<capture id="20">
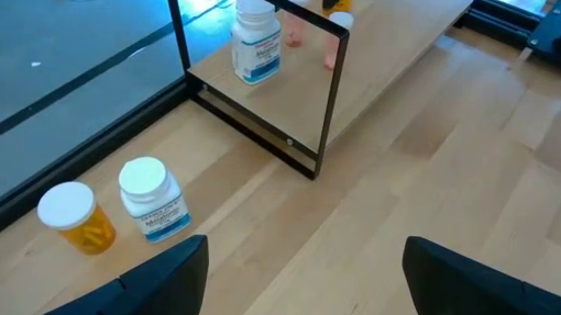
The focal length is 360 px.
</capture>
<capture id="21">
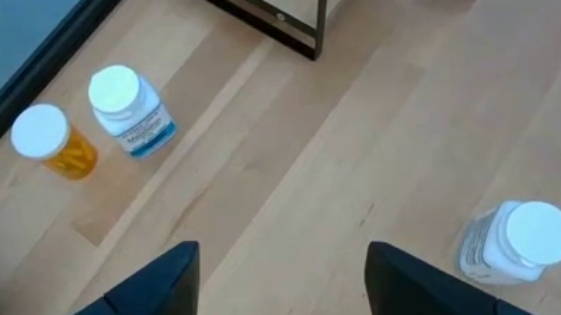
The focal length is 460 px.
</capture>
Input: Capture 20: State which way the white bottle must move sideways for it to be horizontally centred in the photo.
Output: right
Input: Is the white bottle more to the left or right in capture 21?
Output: right
